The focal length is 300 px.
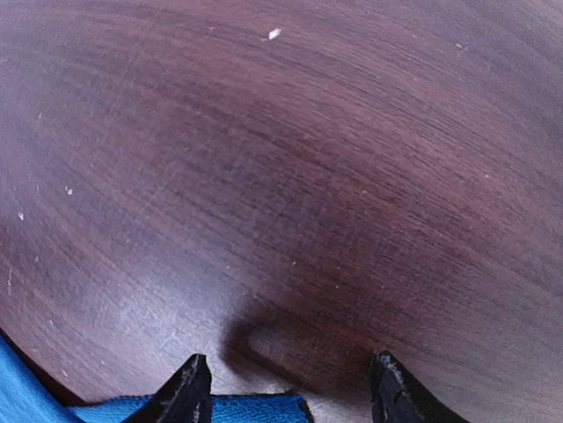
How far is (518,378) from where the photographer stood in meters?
0.08

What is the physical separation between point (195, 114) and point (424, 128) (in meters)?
0.08

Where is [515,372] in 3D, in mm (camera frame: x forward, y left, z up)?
(84, -93, -66)

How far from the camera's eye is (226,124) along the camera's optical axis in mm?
102

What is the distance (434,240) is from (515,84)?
73 mm

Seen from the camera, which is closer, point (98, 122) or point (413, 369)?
point (413, 369)

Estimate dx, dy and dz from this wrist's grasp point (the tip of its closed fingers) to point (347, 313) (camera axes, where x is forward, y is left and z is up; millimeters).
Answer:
(3, -19, 20)

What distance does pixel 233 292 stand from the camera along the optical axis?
0.331ft

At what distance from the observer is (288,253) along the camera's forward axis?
0.10 metres

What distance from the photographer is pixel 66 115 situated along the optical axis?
0.12 meters

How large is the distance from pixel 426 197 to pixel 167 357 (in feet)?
0.38

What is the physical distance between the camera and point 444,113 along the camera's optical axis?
0.300ft

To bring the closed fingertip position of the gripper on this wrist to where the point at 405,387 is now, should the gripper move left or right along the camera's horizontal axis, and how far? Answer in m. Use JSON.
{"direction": "right", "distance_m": 0.030}

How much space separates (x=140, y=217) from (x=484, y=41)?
0.508 ft

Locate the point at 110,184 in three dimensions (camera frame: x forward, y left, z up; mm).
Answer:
(110, 73, 10)

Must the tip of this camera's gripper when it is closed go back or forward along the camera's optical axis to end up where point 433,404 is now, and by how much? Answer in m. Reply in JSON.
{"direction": "back", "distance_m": 0.036}

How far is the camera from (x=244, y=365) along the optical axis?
100 mm

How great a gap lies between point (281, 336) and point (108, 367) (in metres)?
0.09

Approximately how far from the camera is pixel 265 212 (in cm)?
10.0

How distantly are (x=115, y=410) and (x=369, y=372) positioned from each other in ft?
0.39

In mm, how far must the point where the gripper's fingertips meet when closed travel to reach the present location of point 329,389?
18

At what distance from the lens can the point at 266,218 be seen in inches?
3.92

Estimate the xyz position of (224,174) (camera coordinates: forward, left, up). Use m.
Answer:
(0.102, 0.021, 0.012)
